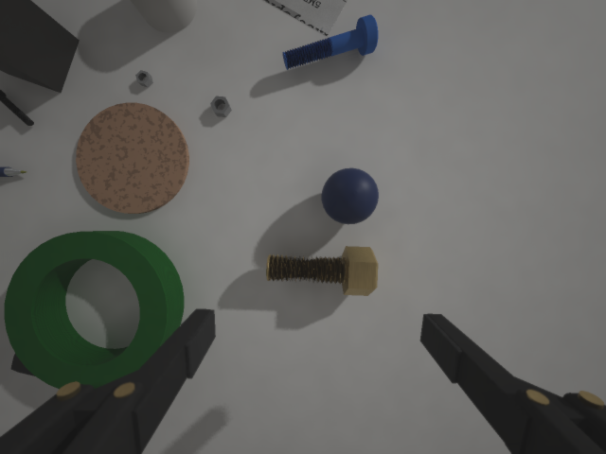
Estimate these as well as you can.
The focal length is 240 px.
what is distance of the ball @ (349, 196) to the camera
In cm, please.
14.9 centimeters
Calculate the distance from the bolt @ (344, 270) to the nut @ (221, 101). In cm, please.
16.0 centimeters
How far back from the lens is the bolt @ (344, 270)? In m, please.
0.165 meters
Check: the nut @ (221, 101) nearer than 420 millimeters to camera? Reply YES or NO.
YES
